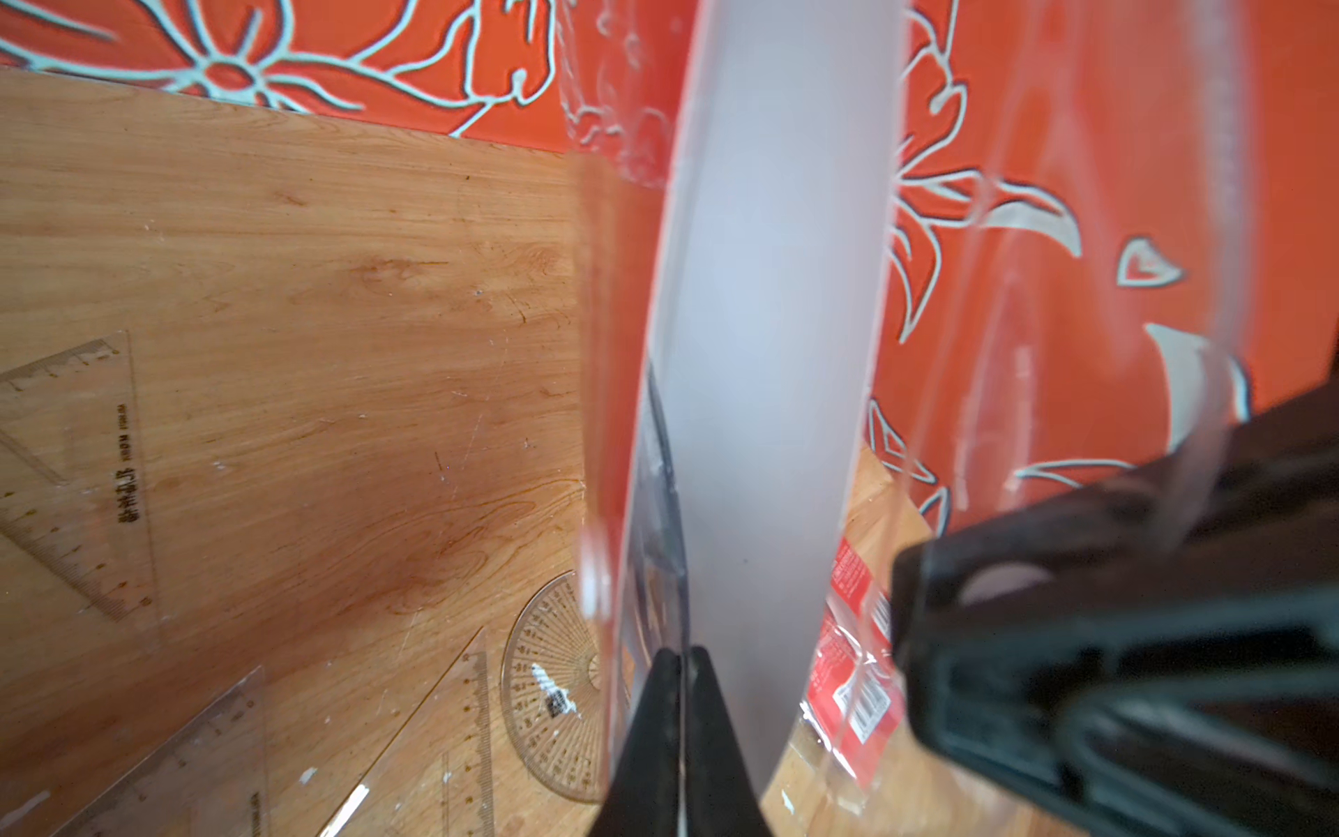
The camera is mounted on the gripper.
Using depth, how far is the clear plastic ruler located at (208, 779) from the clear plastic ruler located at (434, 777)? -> about 2.8 inches
